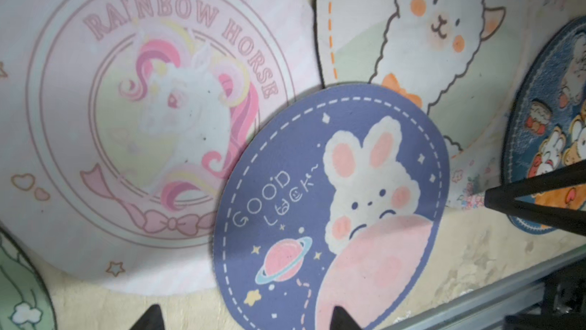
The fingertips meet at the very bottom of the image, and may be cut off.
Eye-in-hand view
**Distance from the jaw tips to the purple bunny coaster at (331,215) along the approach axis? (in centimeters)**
Roughly 7.5cm ahead of the tips.

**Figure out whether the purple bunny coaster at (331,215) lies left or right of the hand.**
Right.

